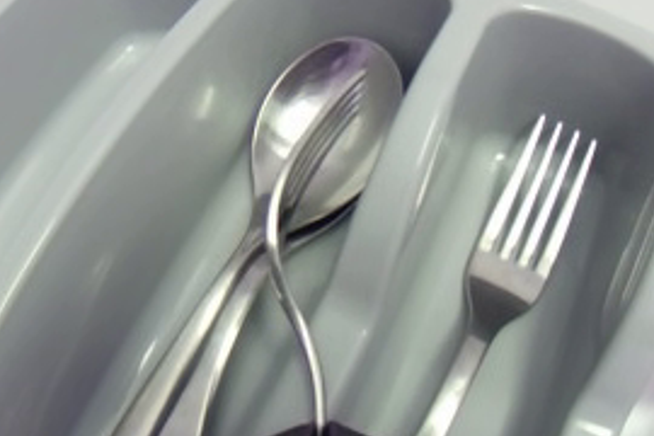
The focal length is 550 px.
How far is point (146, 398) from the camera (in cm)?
14.1
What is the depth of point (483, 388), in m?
0.141
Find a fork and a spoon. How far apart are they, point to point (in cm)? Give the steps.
Fork: at (512, 257), depth: about 15.1 cm
Spoon: at (340, 64), depth: about 15.6 cm
Difference in the image plane: about 7.6 cm
Depth difference = 15.6 - 15.1 = 0.5 cm
Distance = sqrt(difference in the image plane^2 + depth difference^2) = sqrt(7.6^2 + 0.5^2) = 7.6 cm
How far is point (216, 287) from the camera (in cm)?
14.9
